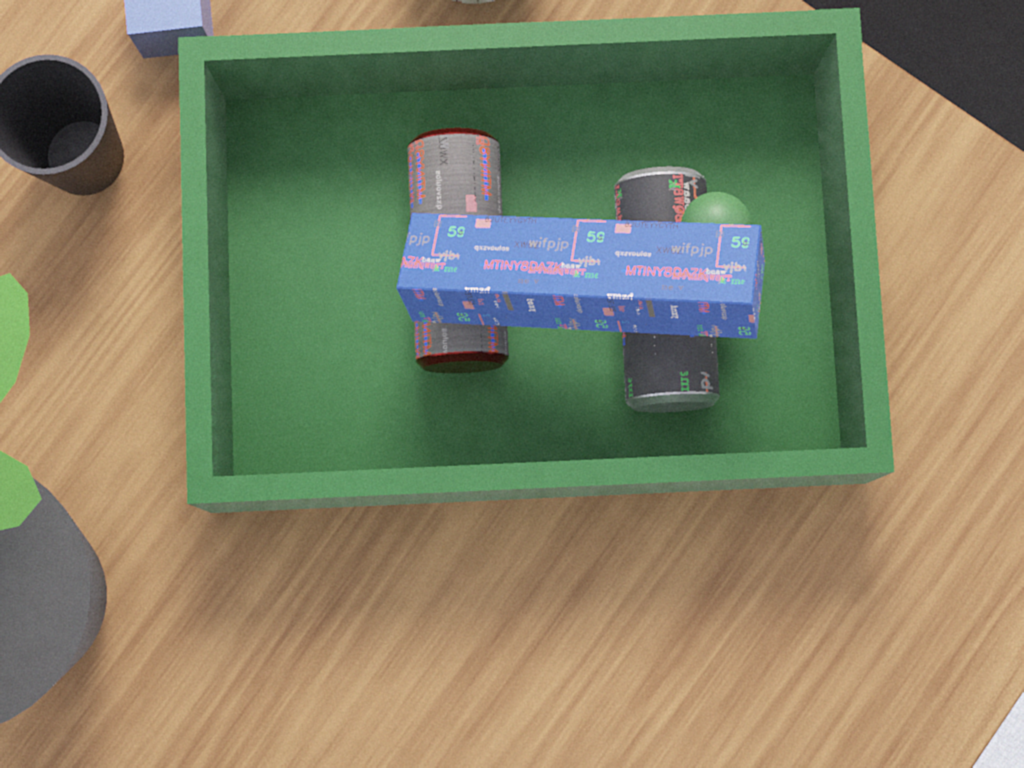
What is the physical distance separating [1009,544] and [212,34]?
1.829 ft

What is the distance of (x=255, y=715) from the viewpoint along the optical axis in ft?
3.217

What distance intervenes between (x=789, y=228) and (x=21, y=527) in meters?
0.467

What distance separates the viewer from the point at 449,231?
92.4 centimetres

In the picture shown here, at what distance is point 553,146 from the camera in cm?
102.4

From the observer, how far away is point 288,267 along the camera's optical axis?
101.4 cm

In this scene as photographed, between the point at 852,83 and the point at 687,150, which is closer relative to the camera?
the point at 852,83

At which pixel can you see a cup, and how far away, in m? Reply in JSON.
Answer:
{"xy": [59, 125], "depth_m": 1.020}

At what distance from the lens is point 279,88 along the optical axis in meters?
1.012

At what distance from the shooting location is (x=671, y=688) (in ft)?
3.224

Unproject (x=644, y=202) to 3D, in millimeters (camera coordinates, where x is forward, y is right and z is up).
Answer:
(968, 74, 102)

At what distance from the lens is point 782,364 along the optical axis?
100.6 centimetres

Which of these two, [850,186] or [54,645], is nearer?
[54,645]

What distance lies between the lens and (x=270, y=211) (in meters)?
1.019

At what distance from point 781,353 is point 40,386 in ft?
1.423

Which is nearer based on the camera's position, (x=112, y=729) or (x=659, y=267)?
(x=659, y=267)

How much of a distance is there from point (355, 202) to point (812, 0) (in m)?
0.958

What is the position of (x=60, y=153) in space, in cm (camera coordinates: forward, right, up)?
(102.3, -26.8, 13.7)
